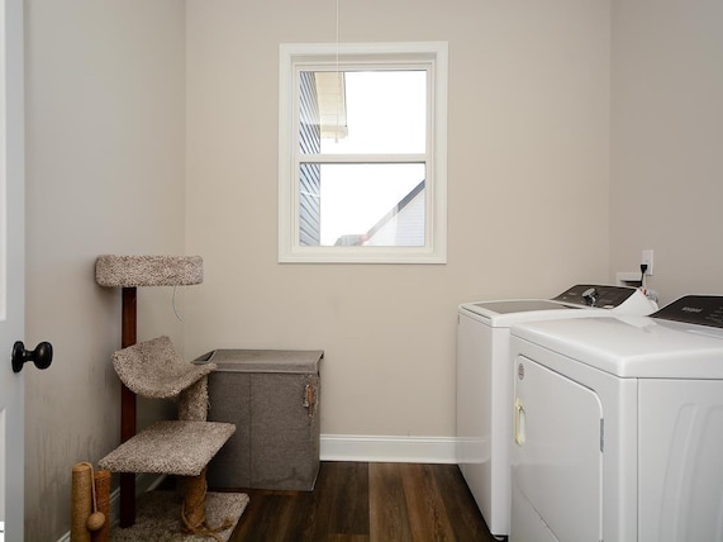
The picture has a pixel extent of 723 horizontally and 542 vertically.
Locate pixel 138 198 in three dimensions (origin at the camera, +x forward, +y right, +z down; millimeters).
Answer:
(1673, -981, -319)

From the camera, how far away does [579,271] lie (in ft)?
6.98

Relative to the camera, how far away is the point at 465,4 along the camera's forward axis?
2108 millimetres

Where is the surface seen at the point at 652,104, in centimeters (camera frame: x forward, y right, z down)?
(179, 130, -74)

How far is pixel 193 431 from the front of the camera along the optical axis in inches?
58.6

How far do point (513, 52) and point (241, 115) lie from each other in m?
1.51

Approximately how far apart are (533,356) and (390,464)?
1204 mm

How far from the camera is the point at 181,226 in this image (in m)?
2.08

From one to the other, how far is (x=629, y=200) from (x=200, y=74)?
2.32 metres

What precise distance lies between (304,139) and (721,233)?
1.92 m

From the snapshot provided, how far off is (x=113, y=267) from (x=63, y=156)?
15.5 inches

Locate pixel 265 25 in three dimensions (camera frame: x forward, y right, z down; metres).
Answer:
(2.10, -0.53, -1.34)

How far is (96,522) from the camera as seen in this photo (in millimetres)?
1013

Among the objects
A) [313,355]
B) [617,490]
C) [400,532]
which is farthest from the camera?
[313,355]

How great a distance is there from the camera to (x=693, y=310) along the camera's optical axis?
132 centimetres

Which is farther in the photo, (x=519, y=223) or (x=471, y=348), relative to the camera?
(x=519, y=223)

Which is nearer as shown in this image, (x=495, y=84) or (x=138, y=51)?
(x=138, y=51)

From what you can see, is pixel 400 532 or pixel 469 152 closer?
pixel 400 532

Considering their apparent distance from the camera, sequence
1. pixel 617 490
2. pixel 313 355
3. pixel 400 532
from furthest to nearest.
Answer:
pixel 313 355
pixel 400 532
pixel 617 490

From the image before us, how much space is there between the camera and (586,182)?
2.12 meters

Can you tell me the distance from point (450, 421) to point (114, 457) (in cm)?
158

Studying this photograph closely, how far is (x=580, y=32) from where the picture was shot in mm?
2112

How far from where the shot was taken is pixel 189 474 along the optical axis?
125 cm
